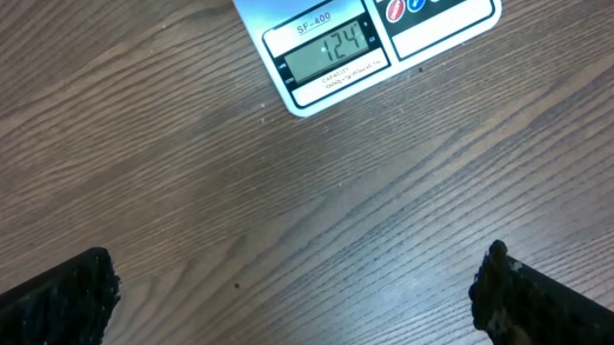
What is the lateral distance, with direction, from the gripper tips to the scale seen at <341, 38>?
right: 2.5 centimeters
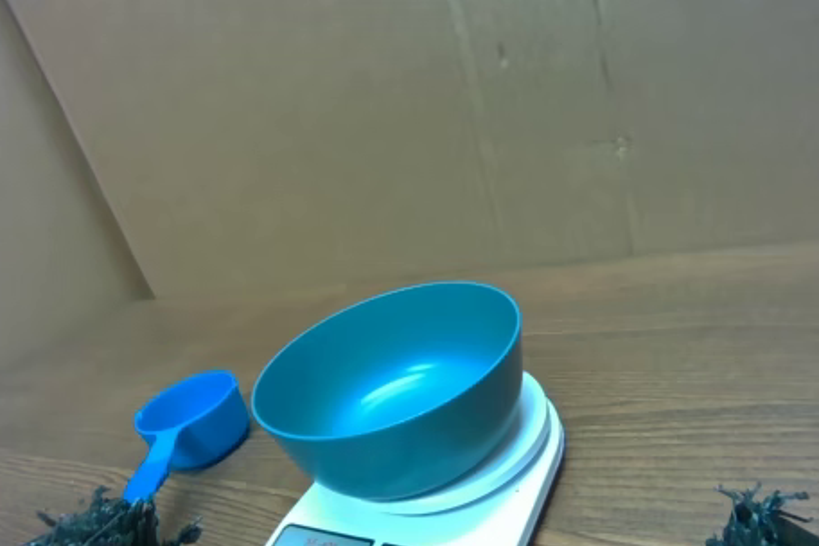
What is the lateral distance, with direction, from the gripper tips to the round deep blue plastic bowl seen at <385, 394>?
left: 4.3 centimeters
